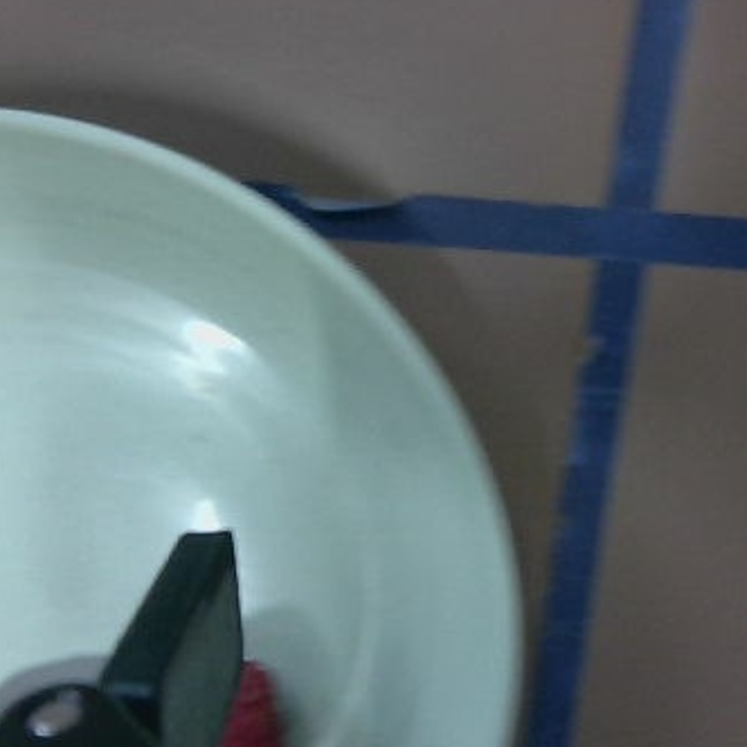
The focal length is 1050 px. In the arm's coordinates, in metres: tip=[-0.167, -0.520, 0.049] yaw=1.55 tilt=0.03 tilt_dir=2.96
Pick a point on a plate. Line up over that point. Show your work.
Plate: at (39, 352)
Spot straight below the gripper: (538, 467)
Offset right in the image: about -0.095 m
Offset up in the image: about 0.024 m
Image right, in the arm's axes = (cos(yaw), sin(yaw)) = (cos(1.55), sin(1.55)) = (0.021, 1.000)
Image up, in the arm's axes = (-sin(yaw), cos(yaw)) = (-1.000, 0.021)
Move = offset right * image right + offset up * image up = -0.095 * (0.021, 1.000) + 0.024 * (-1.000, 0.021) = (-0.026, -0.094) m
Goal = tip + move = (-0.167, -0.520) + (-0.026, -0.094) = (-0.193, -0.614) m
Length of the move = sqrt((-0.026)^2 + (-0.094)^2) = 0.098 m
Lined up before moving (within 0.02 m)? 0.098 >= 0.02, so no
